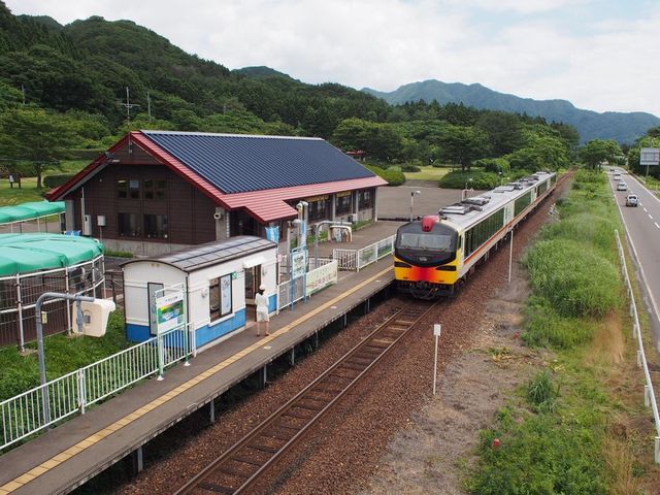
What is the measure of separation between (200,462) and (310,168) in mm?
23360

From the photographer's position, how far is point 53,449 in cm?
891

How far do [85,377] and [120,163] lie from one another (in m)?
14.3

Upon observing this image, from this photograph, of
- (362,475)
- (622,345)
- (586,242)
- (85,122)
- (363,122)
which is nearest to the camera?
(362,475)

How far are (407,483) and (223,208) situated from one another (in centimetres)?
1530

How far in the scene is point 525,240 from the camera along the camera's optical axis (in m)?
33.3

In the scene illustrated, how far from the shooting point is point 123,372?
11297mm

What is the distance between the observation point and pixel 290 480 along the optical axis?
9188 mm

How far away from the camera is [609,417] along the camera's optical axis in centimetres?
1151

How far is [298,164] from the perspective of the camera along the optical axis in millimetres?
31312

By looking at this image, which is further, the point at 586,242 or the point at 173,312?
the point at 586,242

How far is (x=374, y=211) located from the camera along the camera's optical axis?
38656 millimetres

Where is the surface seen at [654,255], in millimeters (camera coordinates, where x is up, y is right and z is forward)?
(-385, 16151, 29188)

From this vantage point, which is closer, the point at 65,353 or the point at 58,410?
the point at 58,410

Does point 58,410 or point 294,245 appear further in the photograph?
point 294,245

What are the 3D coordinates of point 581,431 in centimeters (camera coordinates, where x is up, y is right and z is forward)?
(-329, 448, 1046)

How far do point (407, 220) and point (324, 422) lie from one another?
98.4 feet

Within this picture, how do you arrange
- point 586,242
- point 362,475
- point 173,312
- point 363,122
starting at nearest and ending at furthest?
point 362,475 → point 173,312 → point 586,242 → point 363,122

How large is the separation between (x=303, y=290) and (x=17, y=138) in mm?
32259

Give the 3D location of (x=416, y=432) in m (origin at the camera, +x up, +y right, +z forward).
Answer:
(-3.43, 1.60, 10.86)

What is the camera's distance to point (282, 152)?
104ft

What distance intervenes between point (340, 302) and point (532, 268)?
9.79 metres

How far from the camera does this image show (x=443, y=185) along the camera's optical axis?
218 ft
